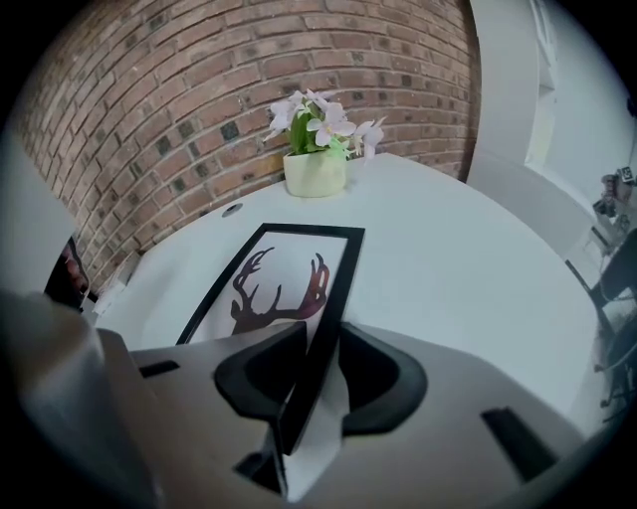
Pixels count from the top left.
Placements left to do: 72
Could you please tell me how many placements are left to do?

72 placements

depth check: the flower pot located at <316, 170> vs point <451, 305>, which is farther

flower pot located at <316, 170>

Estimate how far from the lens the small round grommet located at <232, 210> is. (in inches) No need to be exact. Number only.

13

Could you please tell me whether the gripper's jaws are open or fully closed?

Partly open

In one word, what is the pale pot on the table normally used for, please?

Planting

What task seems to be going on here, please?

The gripper seems to be picking up or placing a black-framed antler picture at a white table.

